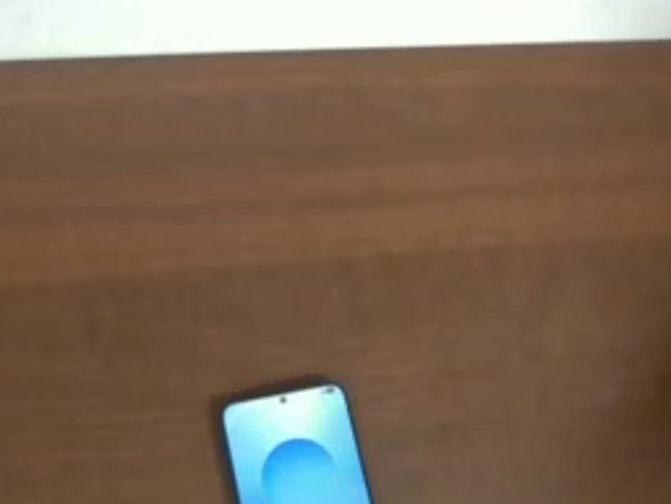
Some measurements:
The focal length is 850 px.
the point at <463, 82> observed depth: 60.0cm
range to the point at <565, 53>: 62.9cm
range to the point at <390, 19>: 56.2cm
